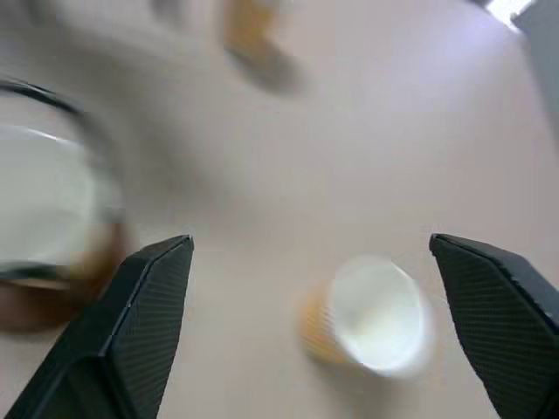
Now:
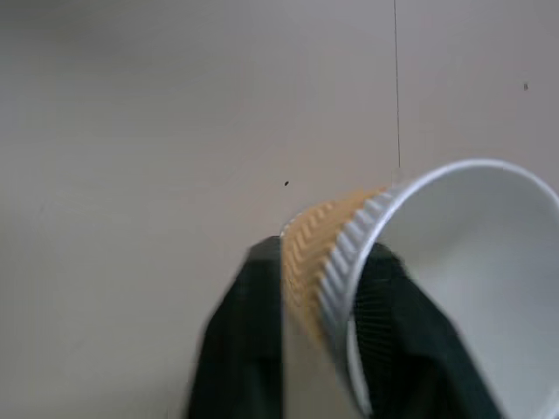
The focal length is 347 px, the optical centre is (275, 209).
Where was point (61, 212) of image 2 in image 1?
[197, 291]
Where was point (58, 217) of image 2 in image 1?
[195, 294]
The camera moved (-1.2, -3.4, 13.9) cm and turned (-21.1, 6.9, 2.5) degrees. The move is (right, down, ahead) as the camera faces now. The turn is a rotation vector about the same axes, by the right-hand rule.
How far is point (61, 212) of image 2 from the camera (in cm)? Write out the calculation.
Match in image 1: (197, 291)
Lens distortion: small
Corrected for the turn = (197, 291) rotated by (21.1, -6.9, -2.5) degrees = (154, 166)
Disparity in x = 154 - 61 = 93 px
Pixels from centre = 154 - 275 = -121 px
Depth = (focal length * move right - pixels from centre * move ahead) / disparity = (347 * (-1.2) - (-121) * 13.9) / 93 = (-416.4 - (-1681.9)) / 93 = 1265.5 / 93 = 13.6 cm
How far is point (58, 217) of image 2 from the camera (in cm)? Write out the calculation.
Match in image 1: (195, 294)
Lens distortion: small
Corrected for the turn = (195, 294) rotated by (21.1, -6.9, -2.5) degrees = (153, 169)
Disparity in x = 153 - 58 = 95 px
Pixels from centre = 153 - 275 = -122 px
Depth = (focal length * move right - pixels from centre * move ahead) / disparity = (347 * (-1.2) - (-122) * 13.9) / 95 = (-416.4 - (-1695.8)) / 95 = 1279.4 / 95 = 13.5 cm
